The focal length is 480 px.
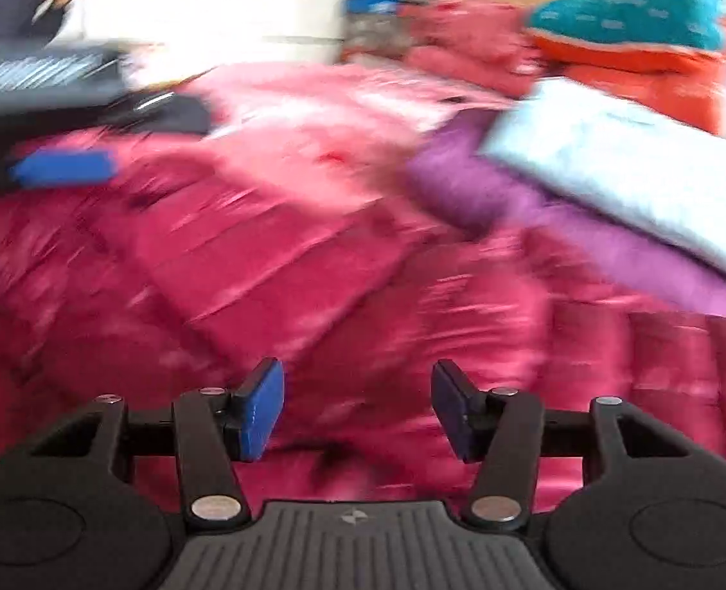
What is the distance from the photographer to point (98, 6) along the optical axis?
1673mm

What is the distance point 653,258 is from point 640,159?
8.1 cm

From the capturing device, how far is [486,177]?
0.38m

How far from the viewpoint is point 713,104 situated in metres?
0.82

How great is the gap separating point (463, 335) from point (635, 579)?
0.579 feet

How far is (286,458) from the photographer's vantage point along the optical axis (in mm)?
177

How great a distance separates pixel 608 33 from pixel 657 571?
4.263 ft

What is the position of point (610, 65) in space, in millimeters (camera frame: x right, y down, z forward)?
(657, -600, 1041)

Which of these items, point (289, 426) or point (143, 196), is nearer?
point (289, 426)

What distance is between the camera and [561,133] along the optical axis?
1.177 ft

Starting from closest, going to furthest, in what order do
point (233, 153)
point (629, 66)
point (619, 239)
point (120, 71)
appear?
point (120, 71)
point (619, 239)
point (233, 153)
point (629, 66)

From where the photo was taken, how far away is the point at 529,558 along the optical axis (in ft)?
0.16

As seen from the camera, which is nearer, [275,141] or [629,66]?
[275,141]

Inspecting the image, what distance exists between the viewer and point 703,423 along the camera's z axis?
0.19 metres

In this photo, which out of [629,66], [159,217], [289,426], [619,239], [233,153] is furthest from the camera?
[629,66]

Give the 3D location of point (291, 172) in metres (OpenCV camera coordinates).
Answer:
(-0.076, -0.128, 0.486)

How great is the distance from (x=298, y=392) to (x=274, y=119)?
1.914 feet

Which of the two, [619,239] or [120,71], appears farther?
[619,239]

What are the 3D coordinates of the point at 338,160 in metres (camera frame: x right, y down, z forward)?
(-0.029, -0.156, 0.542)

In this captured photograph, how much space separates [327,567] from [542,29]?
58.12 inches

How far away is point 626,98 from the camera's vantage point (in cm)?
102.4

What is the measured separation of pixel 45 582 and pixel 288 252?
22.7cm

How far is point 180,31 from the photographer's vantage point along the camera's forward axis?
6.377 feet
